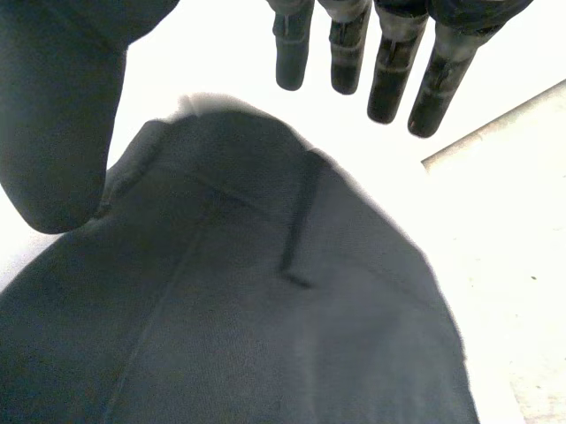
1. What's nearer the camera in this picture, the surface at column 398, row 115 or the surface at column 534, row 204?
The surface at column 534, row 204
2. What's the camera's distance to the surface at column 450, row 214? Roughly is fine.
75 cm
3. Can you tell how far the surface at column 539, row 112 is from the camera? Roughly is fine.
71 cm
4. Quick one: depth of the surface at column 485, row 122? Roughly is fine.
77 cm
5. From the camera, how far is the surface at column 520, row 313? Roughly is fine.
58 cm
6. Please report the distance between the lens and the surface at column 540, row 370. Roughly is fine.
53 cm
